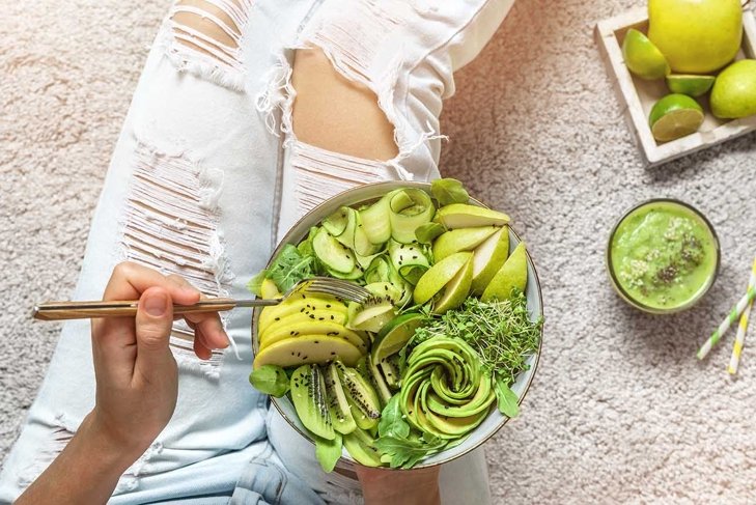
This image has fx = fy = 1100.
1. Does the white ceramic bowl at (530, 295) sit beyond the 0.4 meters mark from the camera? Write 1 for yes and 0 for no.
1
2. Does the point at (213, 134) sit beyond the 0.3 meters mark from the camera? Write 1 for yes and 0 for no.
1
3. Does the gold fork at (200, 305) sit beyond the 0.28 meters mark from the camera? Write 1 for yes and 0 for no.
1
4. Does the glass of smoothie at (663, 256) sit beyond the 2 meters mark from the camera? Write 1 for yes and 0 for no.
0
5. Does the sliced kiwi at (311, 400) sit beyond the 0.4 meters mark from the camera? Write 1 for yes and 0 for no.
1
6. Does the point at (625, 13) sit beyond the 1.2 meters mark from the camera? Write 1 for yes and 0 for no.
0
